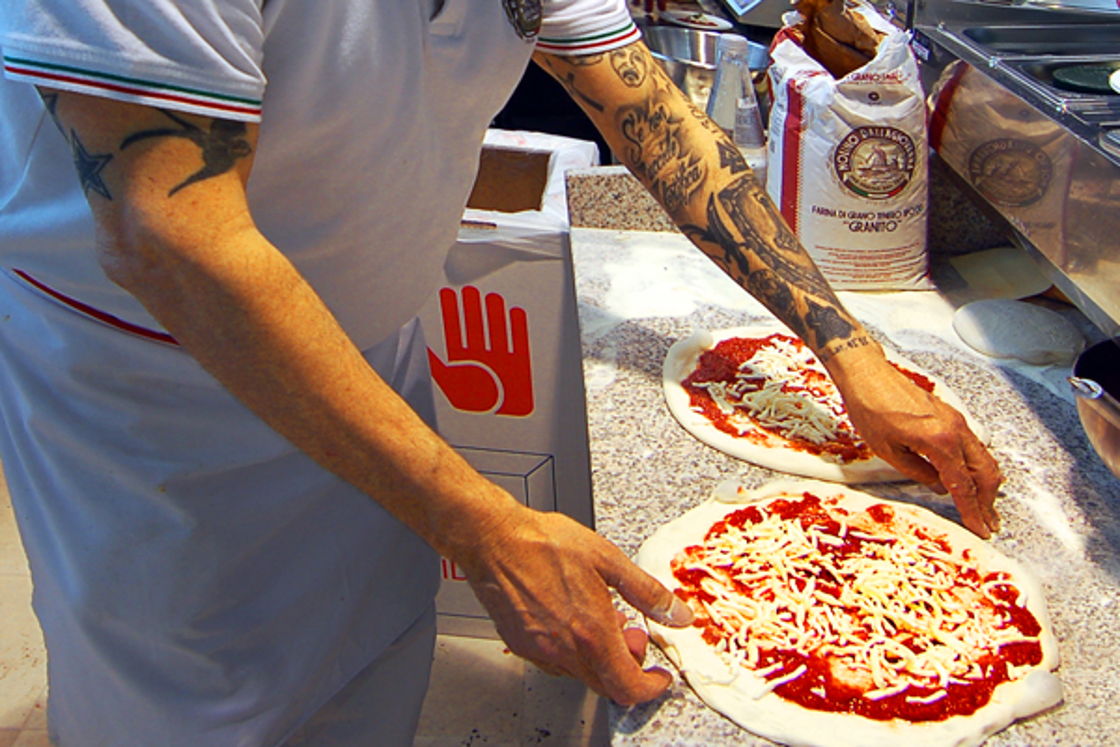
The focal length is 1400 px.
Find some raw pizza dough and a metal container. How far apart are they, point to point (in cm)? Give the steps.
Raw pizza dough: pixel (779, 445), depth ≈ 127.9 cm
Metal container: pixel (693, 56), depth ≈ 209.3 cm
Offset across the image ≈ 53.8 cm
Depth offset = 209.3 - 127.9 = 81.4 cm
Distance = √(offset across the image² + depth offset²) = √(53.8² + 81.4²) = 97.6 cm
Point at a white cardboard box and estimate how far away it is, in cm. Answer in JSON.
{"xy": [514, 344], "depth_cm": 167.6}
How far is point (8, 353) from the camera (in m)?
1.162
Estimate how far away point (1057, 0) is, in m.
1.536
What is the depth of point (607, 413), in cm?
131.9
